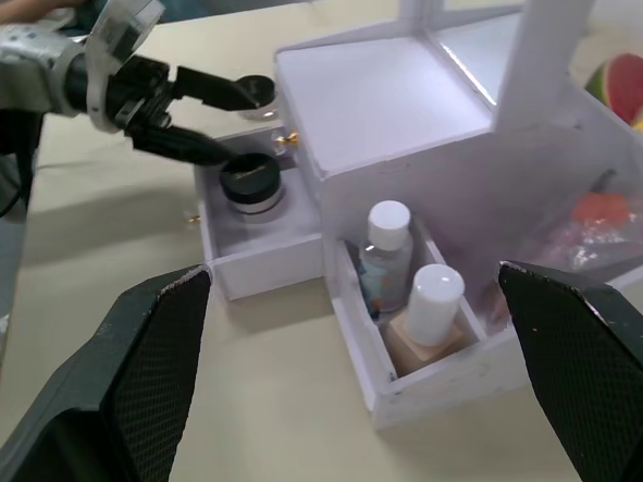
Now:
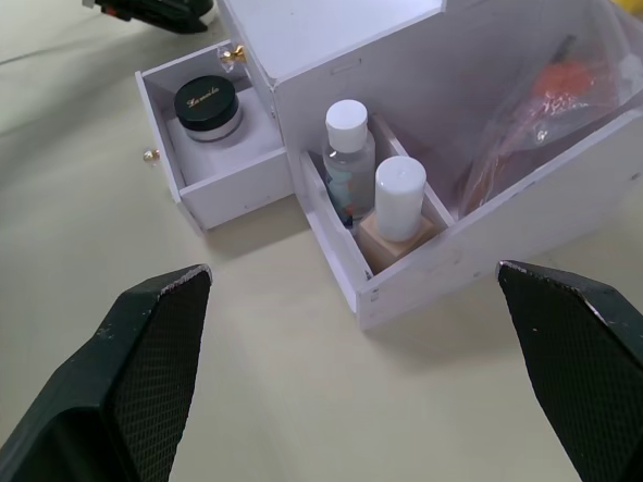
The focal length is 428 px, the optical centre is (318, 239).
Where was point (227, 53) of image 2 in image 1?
[281, 138]
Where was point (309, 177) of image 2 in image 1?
[342, 265]
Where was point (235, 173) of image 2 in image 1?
[271, 250]
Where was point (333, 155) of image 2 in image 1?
[369, 248]
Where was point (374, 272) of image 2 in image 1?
[399, 374]
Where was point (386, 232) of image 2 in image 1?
[415, 335]
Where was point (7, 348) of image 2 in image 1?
[12, 390]
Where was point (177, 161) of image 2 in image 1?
[215, 228]
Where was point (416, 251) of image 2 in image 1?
[444, 360]
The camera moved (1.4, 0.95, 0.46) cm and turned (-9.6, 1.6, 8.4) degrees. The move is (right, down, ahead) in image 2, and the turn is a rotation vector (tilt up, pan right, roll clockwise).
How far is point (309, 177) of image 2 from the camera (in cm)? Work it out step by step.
In image 1: (342, 265)
Lens distortion: small
Corrected for the turn = (342, 265) rotated by (9.6, -1.6, -8.4) degrees = (328, 190)
Disparity in x = 328 - 309 = 19 px
Pixels from centre = 328 - 318 = 10 px
Depth = (focal length * move right - pixels from centre * move ahead) / disparity = (428 * 1.4 - 10 * 0.46) / 19 = (599.2 - 4.6) / 19 = 594.6 / 19 = 31.3 cm
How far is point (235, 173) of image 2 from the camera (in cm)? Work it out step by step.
In image 1: (271, 250)
Lens distortion: small
Corrected for the turn = (271, 250) rotated by (9.6, -1.6, -8.4) degrees = (255, 186)
Disparity in x = 255 - 235 = 20 px
Pixels from centre = 255 - 318 = -63 px
Depth = (focal length * move right - pixels from centre * move ahead) / disparity = (428 * 1.4 - (-63) * 0.46) / 20 = (599.2 - (-28.98)) / 20 = 628.18 / 20 = 31.4 cm
